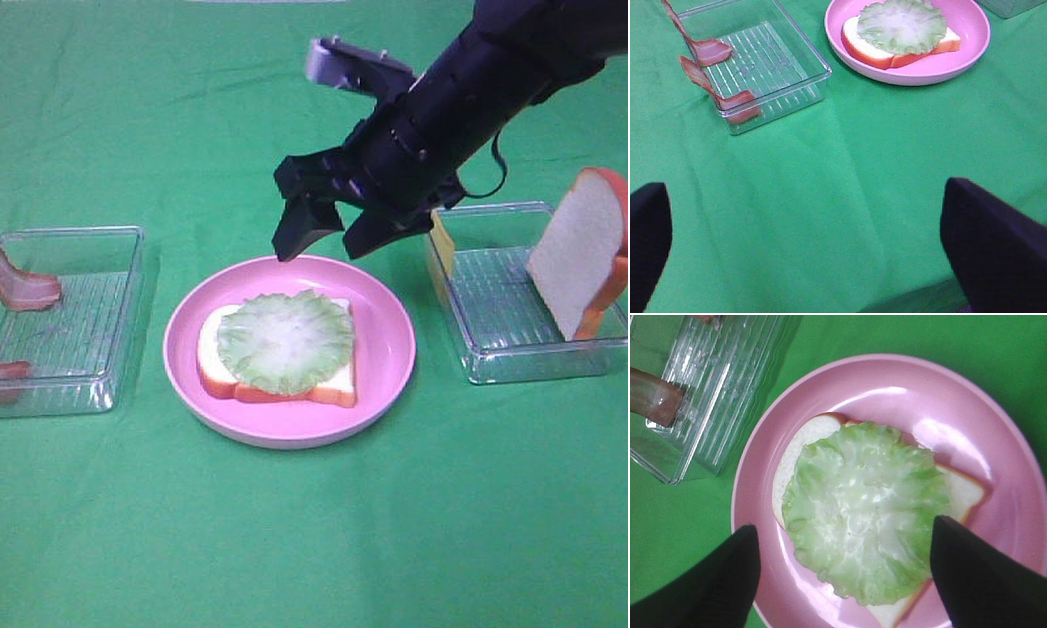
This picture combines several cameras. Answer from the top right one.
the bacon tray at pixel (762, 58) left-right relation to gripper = left
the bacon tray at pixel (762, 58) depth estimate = 52.1 cm
